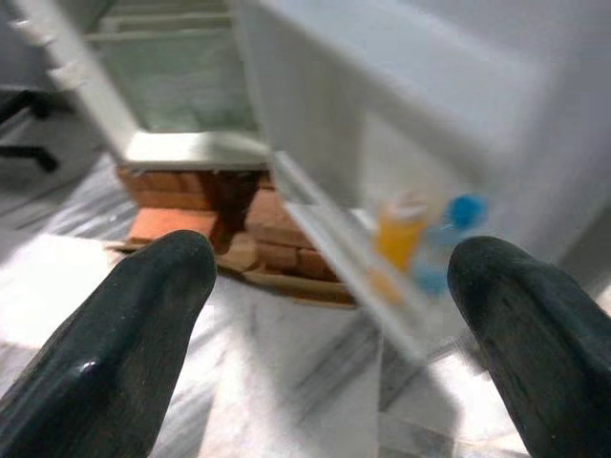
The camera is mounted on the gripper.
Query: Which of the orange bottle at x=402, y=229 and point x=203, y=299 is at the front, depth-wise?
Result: point x=203, y=299
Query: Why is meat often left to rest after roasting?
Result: Resting helps the meat retain its juices when it is cut.
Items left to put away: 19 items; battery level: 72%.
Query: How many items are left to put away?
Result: 19 items
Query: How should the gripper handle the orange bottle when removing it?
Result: Grip gently and keep upright
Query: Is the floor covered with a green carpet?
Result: No, the floor has a grey and white marble-like surface.
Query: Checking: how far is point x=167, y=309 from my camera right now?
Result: 73 mm
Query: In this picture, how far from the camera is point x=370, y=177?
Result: 513 mm
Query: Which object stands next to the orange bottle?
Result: A clear bottle with a blue cap stands next to the orange bottle.
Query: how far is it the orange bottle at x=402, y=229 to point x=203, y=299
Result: 361 mm
